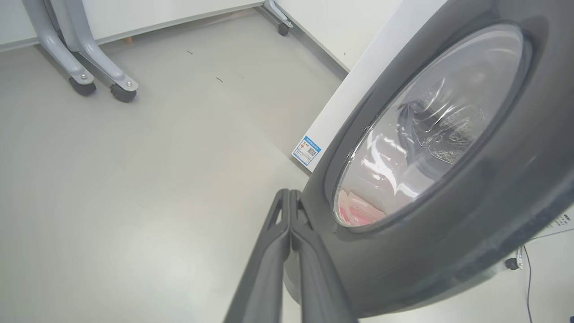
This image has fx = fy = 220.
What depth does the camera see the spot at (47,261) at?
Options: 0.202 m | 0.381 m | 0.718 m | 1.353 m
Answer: 0.381 m
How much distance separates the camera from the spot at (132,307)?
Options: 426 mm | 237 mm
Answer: 426 mm
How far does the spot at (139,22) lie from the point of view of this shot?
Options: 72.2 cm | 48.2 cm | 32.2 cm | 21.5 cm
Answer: 72.2 cm
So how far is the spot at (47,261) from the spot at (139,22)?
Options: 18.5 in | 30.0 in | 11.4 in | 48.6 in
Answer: 30.0 in
